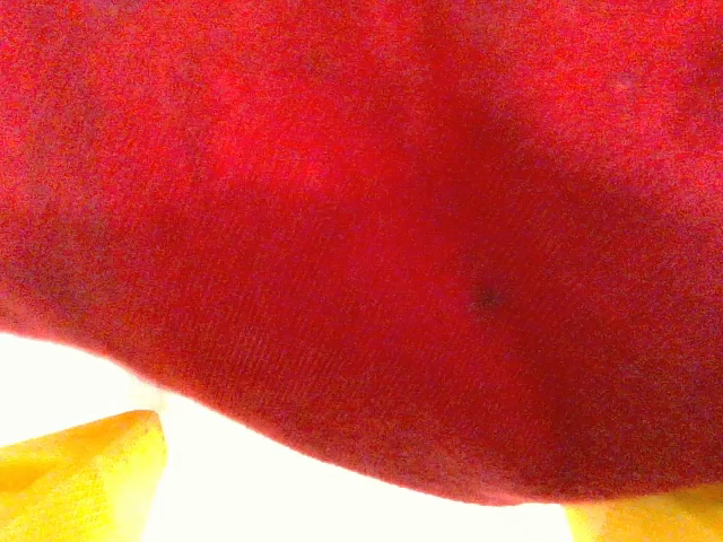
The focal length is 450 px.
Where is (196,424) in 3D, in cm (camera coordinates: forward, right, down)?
(10.6, -3.8, 3.6)

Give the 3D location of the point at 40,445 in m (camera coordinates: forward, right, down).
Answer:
(0.075, -0.054, 0.029)

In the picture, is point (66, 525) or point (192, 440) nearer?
point (66, 525)

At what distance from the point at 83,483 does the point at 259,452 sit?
4.2cm

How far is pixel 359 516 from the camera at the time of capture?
10.3 centimetres

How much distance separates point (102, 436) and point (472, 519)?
8.2 cm

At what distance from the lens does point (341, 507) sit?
4.07 inches

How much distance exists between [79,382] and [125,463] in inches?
1.37

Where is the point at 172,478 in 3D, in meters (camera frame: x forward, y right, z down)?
(0.107, -0.044, 0.049)

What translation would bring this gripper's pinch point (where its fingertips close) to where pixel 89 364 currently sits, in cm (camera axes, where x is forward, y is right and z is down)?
(1.2, -6.4, -1.3)

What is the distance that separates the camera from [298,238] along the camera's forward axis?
0.07 meters

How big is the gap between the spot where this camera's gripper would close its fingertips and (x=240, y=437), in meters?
0.03

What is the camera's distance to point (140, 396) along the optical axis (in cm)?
10.7

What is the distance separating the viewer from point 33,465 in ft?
0.24

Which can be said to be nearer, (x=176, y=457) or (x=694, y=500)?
(x=694, y=500)

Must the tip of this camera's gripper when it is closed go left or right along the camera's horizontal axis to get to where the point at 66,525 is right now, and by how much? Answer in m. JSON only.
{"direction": "left", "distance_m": 0.044}

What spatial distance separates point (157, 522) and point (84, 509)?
4.5 cm

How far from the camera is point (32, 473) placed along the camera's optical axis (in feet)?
0.24

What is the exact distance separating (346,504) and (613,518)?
0.183 feet

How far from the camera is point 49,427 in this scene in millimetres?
108

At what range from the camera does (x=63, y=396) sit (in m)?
0.10

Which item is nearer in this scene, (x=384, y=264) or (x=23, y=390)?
(x=384, y=264)

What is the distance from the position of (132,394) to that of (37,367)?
0.074ft

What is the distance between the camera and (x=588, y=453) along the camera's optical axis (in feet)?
0.21
